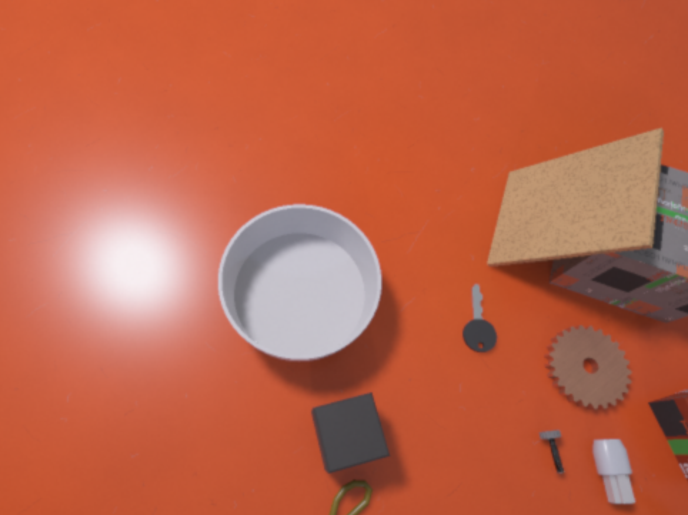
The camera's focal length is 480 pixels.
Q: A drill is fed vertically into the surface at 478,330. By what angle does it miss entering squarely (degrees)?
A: about 0 deg
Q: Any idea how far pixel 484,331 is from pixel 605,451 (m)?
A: about 0.095 meters
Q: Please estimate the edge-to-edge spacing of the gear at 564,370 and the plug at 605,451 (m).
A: about 0.018 meters
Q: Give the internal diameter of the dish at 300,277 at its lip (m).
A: about 0.094 meters
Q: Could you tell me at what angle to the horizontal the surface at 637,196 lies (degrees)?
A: about 56 deg
